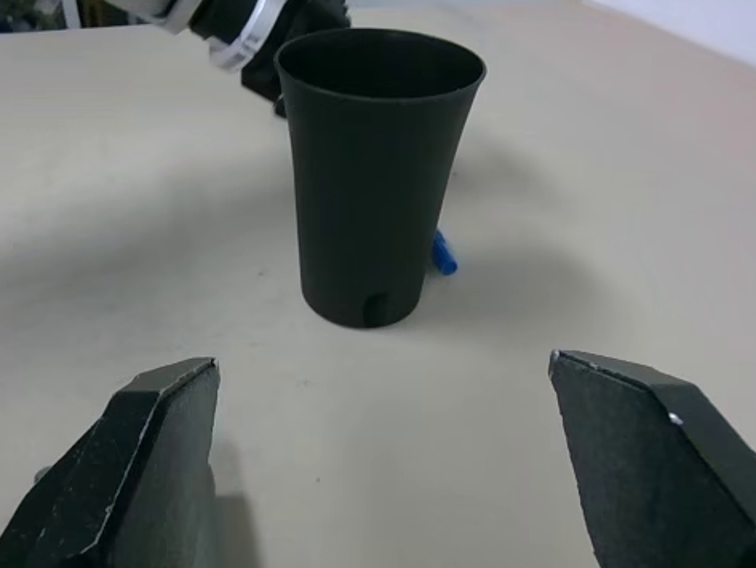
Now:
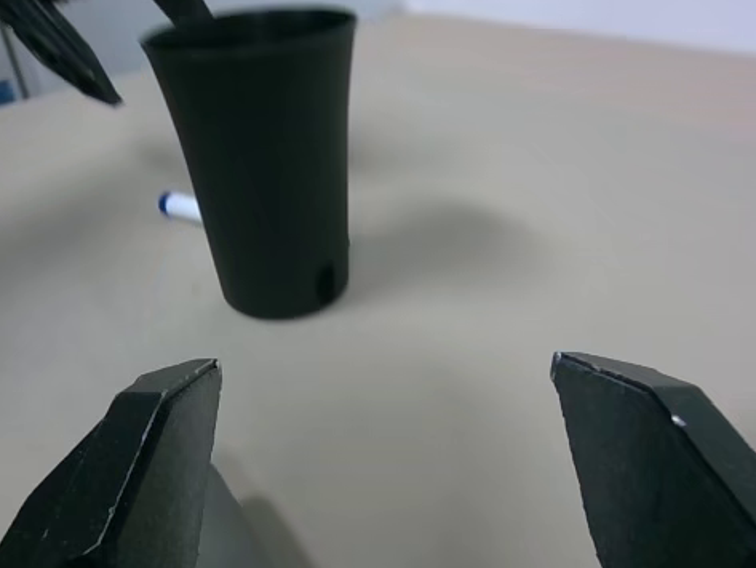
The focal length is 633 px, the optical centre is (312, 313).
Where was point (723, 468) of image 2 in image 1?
on the gripper
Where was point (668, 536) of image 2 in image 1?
on the gripper
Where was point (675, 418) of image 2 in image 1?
on the gripper
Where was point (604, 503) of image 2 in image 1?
on the gripper
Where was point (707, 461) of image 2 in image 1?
on the gripper
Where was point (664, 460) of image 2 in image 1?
on the gripper
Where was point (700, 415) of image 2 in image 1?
on the gripper
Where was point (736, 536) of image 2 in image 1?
on the gripper
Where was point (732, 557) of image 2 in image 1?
on the gripper
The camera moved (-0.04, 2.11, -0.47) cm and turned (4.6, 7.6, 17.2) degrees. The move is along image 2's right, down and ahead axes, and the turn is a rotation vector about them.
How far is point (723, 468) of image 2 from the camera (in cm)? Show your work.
Same point in image 1: it moves with the camera, so can't triangulate
Depth by eye: about 6.5 cm
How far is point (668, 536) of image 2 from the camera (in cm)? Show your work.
Same point in image 1: it moves with the camera, so can't triangulate
Depth by eye: about 7.0 cm
